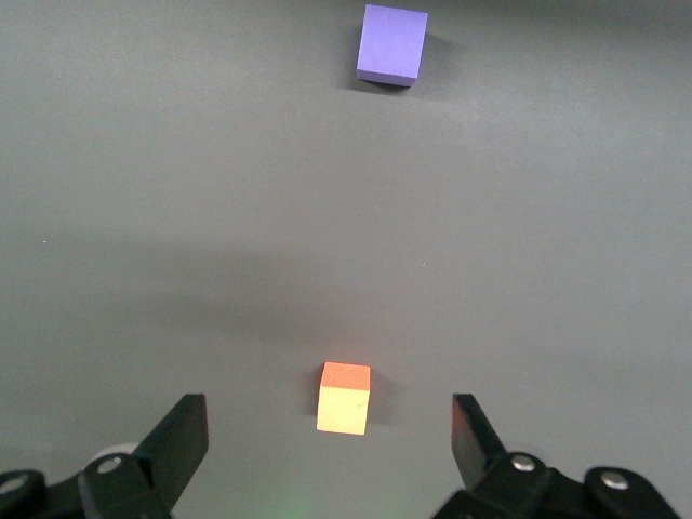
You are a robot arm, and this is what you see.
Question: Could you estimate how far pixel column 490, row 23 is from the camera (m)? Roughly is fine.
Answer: 0.45 m

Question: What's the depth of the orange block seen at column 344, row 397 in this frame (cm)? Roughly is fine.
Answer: 50 cm

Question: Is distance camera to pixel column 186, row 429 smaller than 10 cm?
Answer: no

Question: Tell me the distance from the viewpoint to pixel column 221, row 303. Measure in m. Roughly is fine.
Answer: 0.54 m

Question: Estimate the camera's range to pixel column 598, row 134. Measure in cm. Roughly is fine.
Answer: 47 cm

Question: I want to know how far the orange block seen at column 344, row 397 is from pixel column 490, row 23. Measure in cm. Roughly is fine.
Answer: 45 cm

